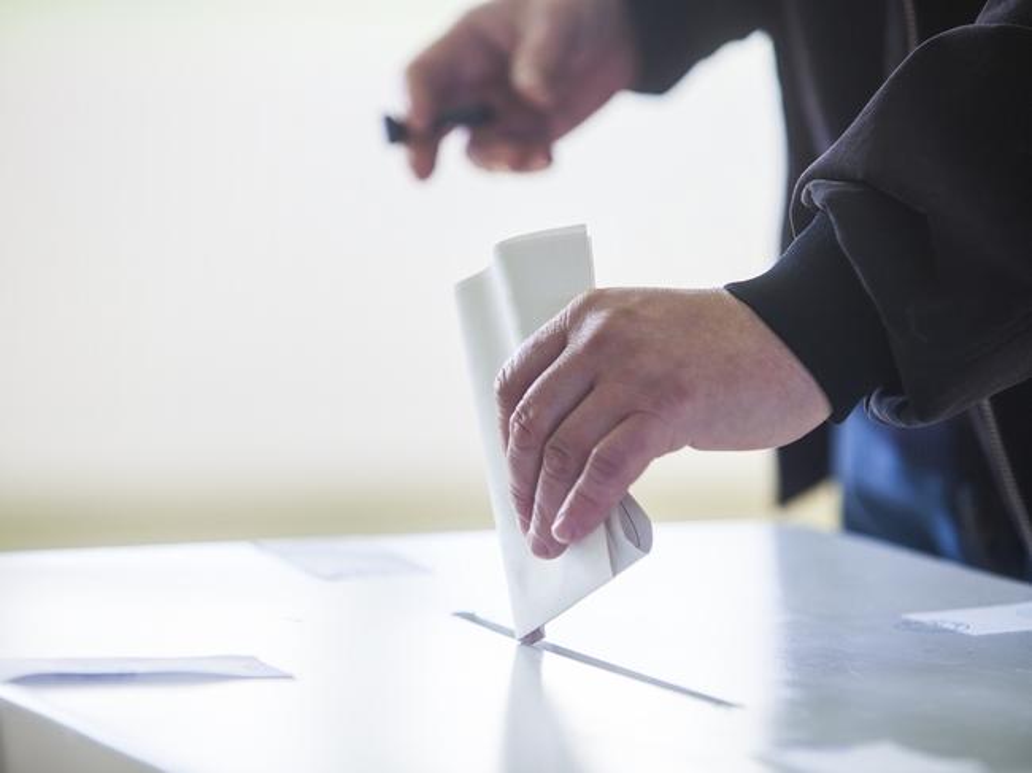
Hey, how wide's the pen at <440, 121>?
Roughly 1.1 centimetres.
How much distance separates the camera from the black shirt cuff at <823, 316>?
Around 98.4 centimetres.
camera to the pen at <440, 121> distance pls
Close to 139.3 centimetres.
